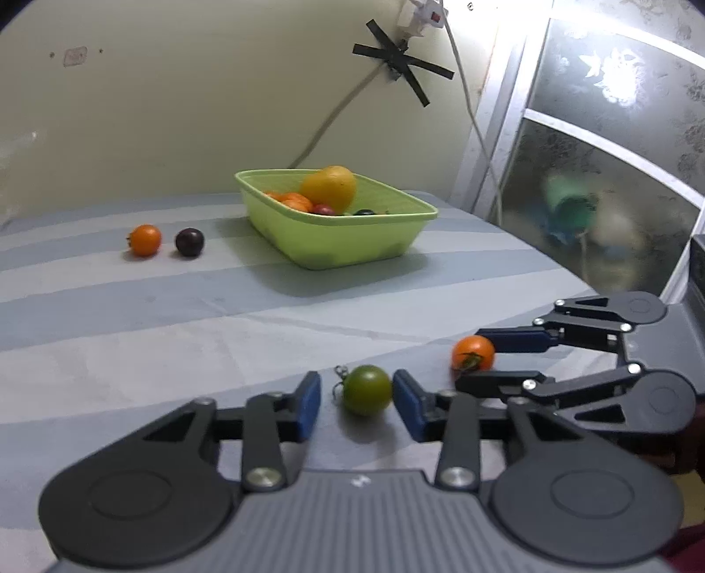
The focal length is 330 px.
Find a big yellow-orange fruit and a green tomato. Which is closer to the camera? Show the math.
Big yellow-orange fruit: pixel (331, 186), depth: about 34.2 cm
Green tomato: pixel (368, 385), depth: about 15.4 cm
Compare the depths: 15.4 < 34.2
Answer: green tomato
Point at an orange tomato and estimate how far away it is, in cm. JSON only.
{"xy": [145, 237], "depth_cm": 23.2}
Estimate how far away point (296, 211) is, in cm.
23.1
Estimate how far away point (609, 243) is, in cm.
49.3
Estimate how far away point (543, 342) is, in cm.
19.1
